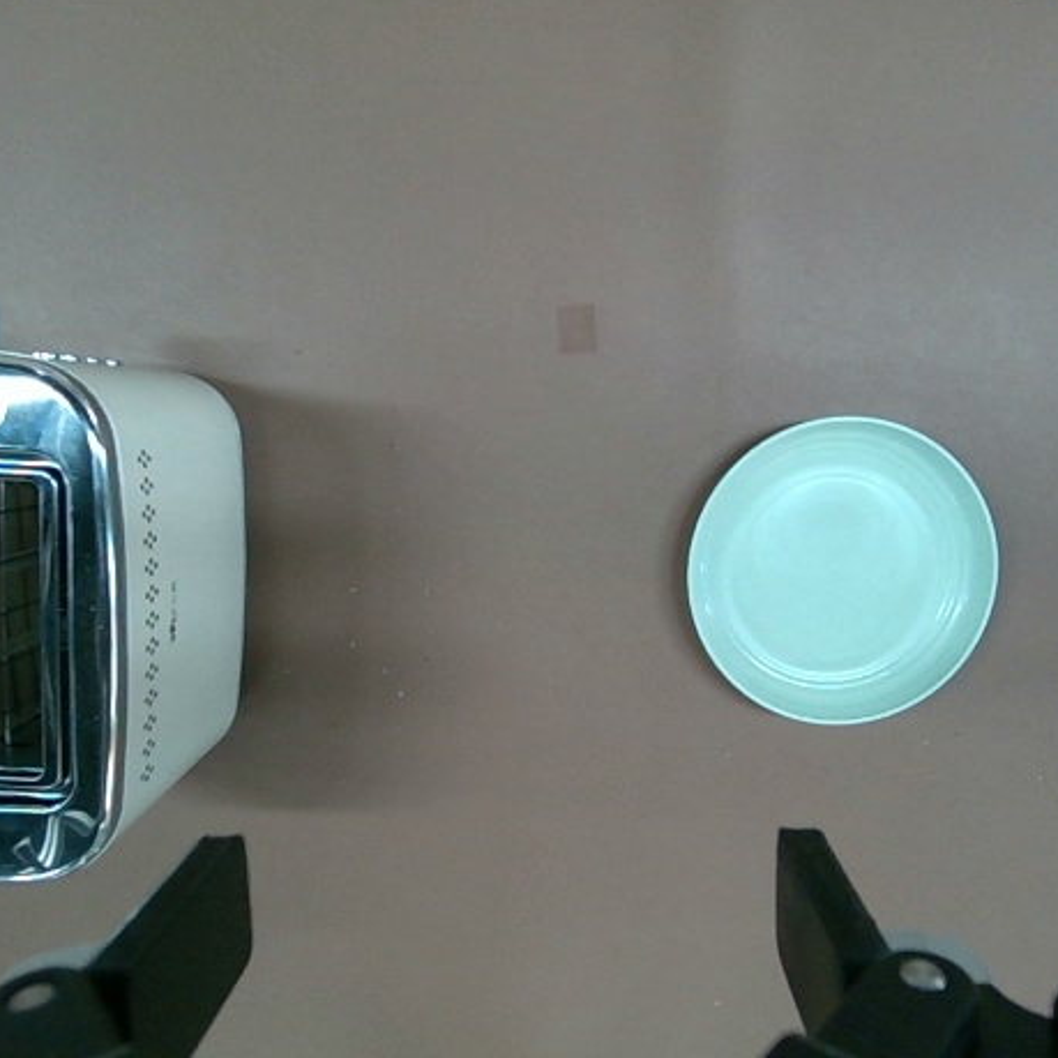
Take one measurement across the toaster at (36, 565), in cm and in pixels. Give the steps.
Actual size: about 24.3 cm
Opposite edges: (36, 353), (36, 879)
Apparent size = 879 - 353 = 526 px
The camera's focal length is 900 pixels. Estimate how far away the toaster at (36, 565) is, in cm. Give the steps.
Distance = focal length * actual size / apparent size = 900 * 24.3 / 526 = 41.6 cm
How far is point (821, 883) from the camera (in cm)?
12.7
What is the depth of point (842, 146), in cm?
56.0
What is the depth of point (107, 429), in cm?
39.8
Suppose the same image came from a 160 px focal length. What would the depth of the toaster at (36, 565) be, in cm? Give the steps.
Distance = focal length * actual size / apparent size = 160 * 24.3 / 526 = 7.4 cm
